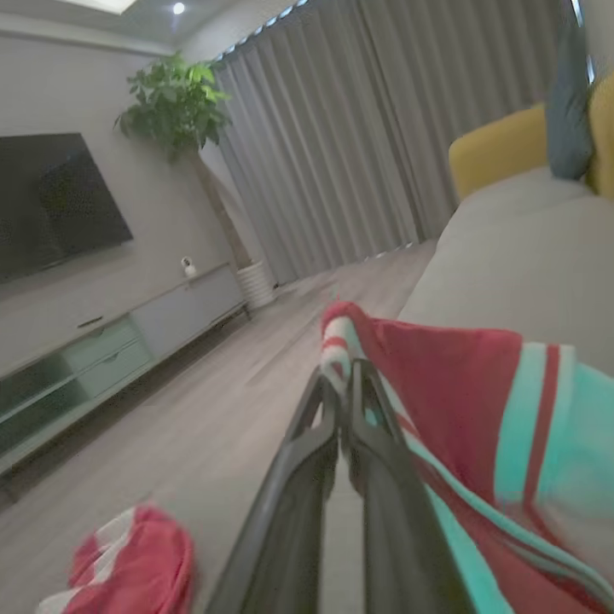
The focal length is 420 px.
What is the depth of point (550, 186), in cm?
163.3
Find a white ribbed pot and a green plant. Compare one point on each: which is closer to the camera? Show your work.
White ribbed pot: at (257, 286), depth ~ 352.7 cm
Green plant: at (174, 116), depth ~ 305.5 cm
Comparison: 305.5 < 352.7
Answer: green plant
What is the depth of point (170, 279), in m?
3.123
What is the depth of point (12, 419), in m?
1.827
